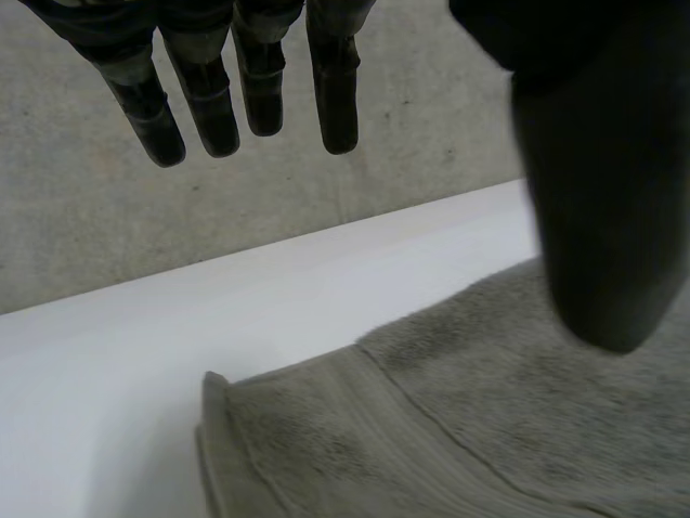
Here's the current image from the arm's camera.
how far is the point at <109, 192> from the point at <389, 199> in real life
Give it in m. It's about 0.406 m.
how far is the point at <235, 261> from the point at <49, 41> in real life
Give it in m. It's about 0.321 m.
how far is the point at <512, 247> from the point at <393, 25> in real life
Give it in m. It's about 0.397 m.
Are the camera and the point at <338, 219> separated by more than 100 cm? No.
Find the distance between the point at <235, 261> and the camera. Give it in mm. Maybe 572 mm.
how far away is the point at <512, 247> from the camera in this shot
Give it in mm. Estimated at 462 mm.
